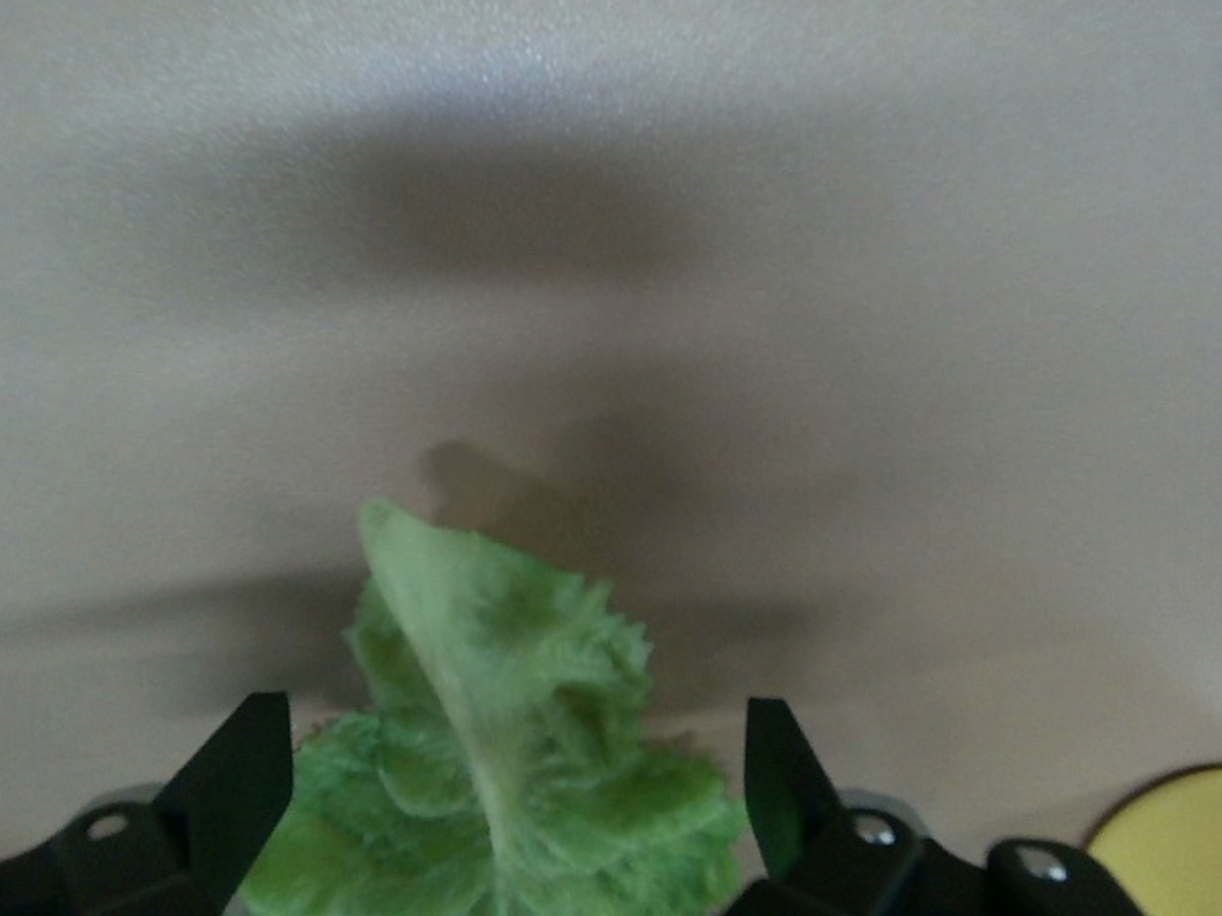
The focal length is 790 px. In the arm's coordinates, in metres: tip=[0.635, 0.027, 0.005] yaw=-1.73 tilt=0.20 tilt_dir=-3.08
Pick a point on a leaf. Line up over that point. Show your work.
Leaf: at (503, 775)
Where the gripper would land: (527, 718)
Gap right in the image ≈ -0.004 m
Gap up in the image ≈ 0.000 m
Image right, in the arm's axes = (cos(yaw), sin(yaw)) = (cos(-1.73), sin(-1.73)) = (-0.159, -0.987)
Image up, in the arm's axes = (-sin(yaw), cos(yaw)) = (0.987, -0.159)
Move = gap right · image right + gap up · image up = -0.004 · (-0.159, -0.987) + 0.000 · (0.987, -0.159) = (0.001, 0.004) m
Goal = tip + move = (0.635, 0.027) + (0.001, 0.004) = (0.636, 0.031) m
Length of the move = √(0.001² + 0.004²) = 0.004 m
Lined up before the move (within 0.02 m)? 0.004 < 0.02, so yes
